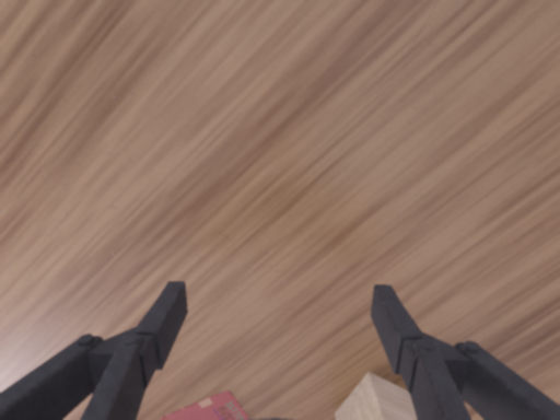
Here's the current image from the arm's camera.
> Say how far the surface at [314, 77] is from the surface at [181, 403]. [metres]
0.211 metres.
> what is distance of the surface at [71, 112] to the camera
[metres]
0.159 metres.
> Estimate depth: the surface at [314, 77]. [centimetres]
15.2 centimetres.
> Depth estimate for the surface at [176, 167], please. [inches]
6.5 inches.
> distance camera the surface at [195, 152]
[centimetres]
16.3 centimetres.
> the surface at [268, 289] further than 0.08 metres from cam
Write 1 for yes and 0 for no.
1
